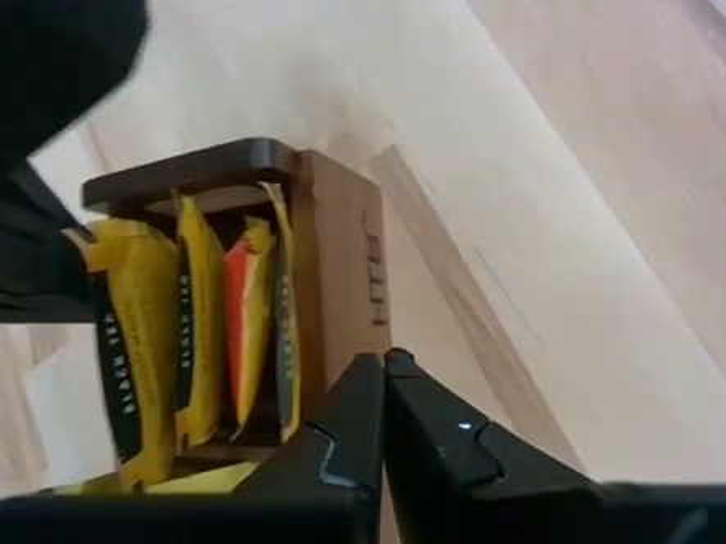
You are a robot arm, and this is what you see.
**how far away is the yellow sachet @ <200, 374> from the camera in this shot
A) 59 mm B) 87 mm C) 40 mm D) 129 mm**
D

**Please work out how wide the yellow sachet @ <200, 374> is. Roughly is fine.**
10 mm

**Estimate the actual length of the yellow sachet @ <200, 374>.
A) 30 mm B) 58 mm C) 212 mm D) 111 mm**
B

